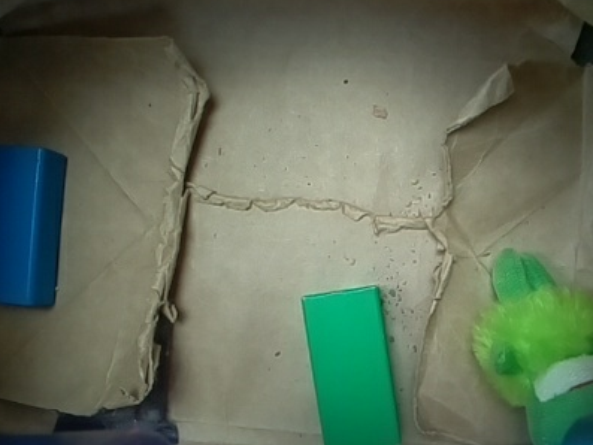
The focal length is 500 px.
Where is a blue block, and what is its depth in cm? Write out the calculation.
Location: (18, 223)
Edges: (10, 307), (23, 146)
Size in the image = √((23 − 10)² + (307 − 146)²) = 162 px
Real size ≈ 6.5 cm
Distance from the camera = focal length × real size ÷ size in the image = 500 × 6.5 ÷ 162 = 20.1 cm
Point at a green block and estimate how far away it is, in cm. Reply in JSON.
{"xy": [350, 368], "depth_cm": 19.2}
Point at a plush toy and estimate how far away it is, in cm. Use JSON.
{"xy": [556, 365], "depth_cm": 15.9}
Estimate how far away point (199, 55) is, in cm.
19.8
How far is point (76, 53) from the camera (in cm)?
19.7
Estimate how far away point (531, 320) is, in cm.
16.9
